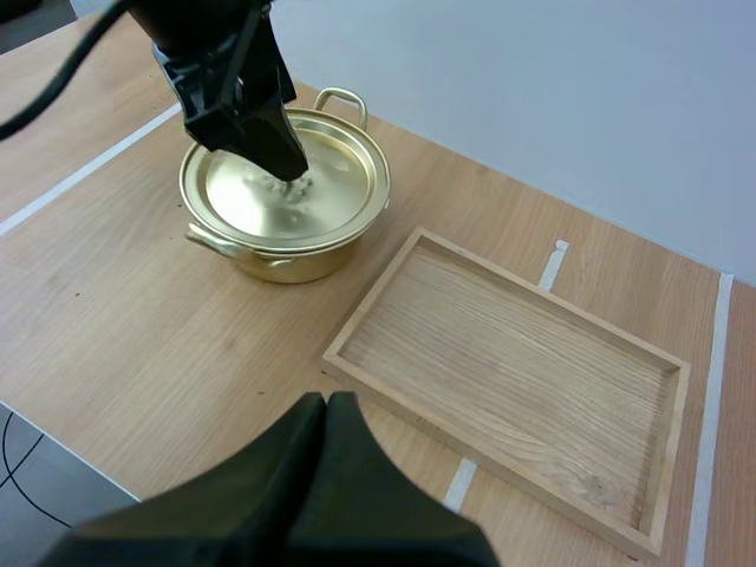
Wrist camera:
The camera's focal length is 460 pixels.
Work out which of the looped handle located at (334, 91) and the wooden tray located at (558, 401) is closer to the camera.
wooden tray
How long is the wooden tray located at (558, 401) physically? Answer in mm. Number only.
259
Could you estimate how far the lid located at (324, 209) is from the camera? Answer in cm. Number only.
36.1
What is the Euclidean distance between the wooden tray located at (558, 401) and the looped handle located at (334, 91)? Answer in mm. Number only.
332
